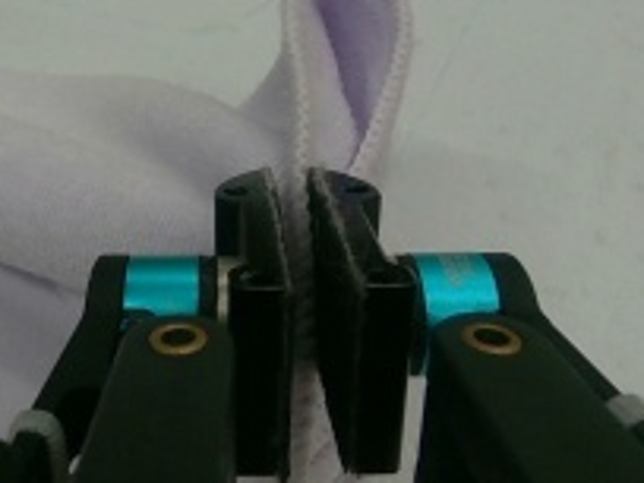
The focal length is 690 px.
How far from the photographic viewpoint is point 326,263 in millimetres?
97

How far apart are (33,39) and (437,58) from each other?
15.3cm

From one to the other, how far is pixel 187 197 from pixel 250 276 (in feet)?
0.272

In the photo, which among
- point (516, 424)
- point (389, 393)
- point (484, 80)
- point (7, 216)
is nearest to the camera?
point (516, 424)

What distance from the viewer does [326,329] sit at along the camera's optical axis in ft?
0.311

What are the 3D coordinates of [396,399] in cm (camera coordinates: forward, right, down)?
(8.3, 0.8, 1.8)

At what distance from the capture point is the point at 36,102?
0.203 meters

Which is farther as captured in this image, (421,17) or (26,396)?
(421,17)

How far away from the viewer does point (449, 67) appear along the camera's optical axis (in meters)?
0.227

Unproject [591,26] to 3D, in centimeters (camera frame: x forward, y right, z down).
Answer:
(23.4, 8.6, -7.0)

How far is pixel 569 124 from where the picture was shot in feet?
0.694

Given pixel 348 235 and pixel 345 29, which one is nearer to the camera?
pixel 348 235

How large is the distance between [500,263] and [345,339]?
22 millimetres

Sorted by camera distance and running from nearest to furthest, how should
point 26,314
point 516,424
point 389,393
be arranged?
1. point 516,424
2. point 389,393
3. point 26,314

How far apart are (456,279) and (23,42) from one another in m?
0.228

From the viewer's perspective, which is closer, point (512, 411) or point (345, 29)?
point (512, 411)

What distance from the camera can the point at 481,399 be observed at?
6.5 cm

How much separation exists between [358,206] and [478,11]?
0.169m

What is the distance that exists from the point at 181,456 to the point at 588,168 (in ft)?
0.568

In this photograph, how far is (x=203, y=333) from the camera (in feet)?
0.233

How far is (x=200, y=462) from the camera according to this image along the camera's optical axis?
5.5cm

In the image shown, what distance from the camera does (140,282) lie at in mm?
84

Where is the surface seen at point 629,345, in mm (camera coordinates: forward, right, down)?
(173, 70, 24)
